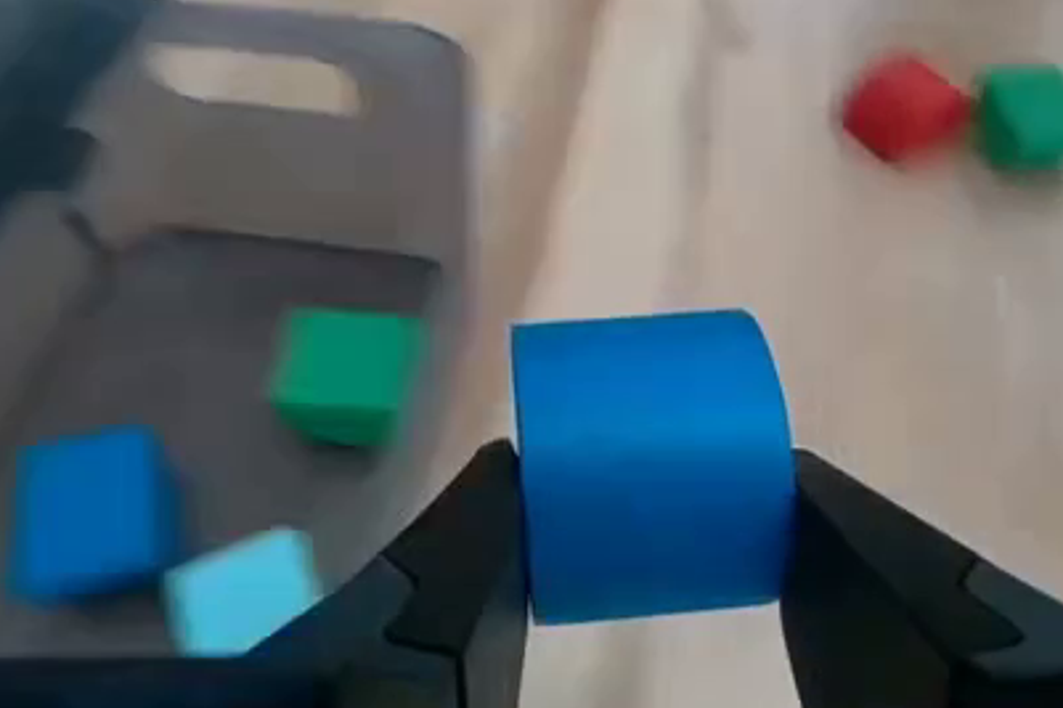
Operator: If a plate must go to the left of both the blue block at column 94, row 491 and the green cube at column 340, row 380 in the image, which one must it go beside, the blue block at column 94, row 491 or the green cube at column 340, row 380?
Robot: the blue block
Operator: To shift a digital zoom from framing the blue block at column 94, row 491 to framing the green cube at column 340, row 380, which horizontal direction must the view pan in the image, left or right?
Robot: right
